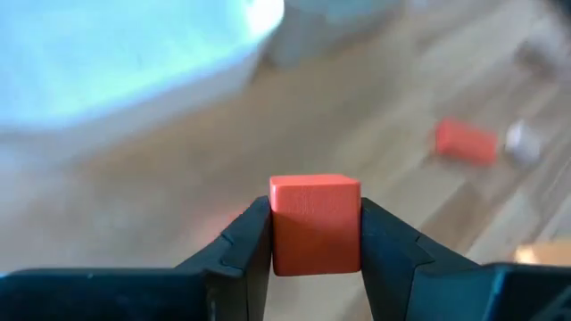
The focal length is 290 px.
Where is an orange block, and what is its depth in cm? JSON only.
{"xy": [467, 143], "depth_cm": 28.1}
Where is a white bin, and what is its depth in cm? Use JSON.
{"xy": [113, 63], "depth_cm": 22.2}
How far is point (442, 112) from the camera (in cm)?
30.3
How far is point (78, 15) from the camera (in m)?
0.225
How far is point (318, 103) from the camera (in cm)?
26.4
